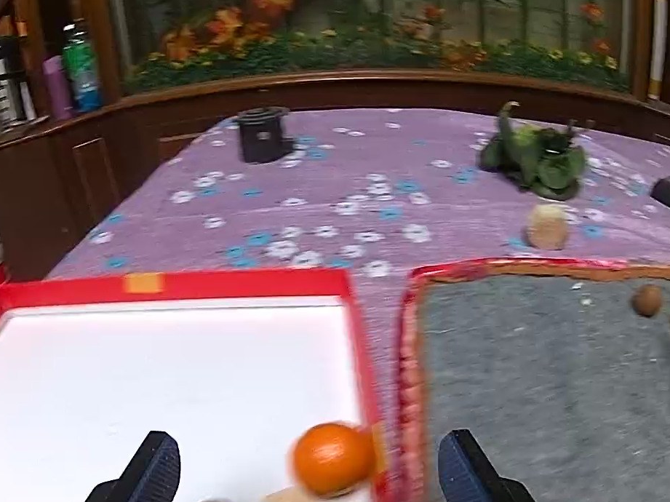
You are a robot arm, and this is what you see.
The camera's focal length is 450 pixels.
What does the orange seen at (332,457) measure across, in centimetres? I'd say 3.3 centimetres.
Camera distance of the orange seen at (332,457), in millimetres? Looks like 168 millimetres.
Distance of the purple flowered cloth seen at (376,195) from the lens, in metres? 0.430 metres or so.
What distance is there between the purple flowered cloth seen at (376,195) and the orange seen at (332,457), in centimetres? I get 32.1 centimetres.
